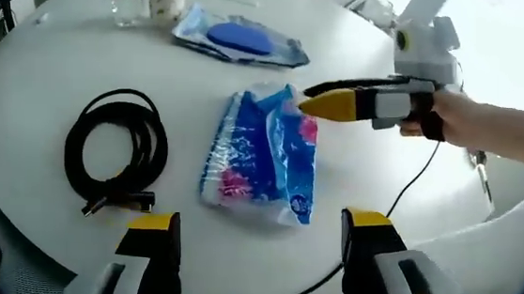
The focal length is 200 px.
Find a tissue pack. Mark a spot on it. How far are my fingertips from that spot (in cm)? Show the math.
Where the fingertips would meet: pixel (251, 205), depth ~ 12.4 cm
Tissue pack: pixel (264, 155), depth ~ 17.6 cm
Ahead = object depth - fingertip depth = 17.6 - 12.4 = 5.2 cm
Right of the fingertips ~ 1.1 cm
Down from the fingertips ~ -2.6 cm
Distance = sqrt(ahead**2 + right**2 + down**2) = sqrt(5.2**2 + 1.1**2 + (-2.6)**2) = 5.9 cm
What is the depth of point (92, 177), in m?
0.130
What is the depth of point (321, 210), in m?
0.184
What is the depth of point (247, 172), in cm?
17.1
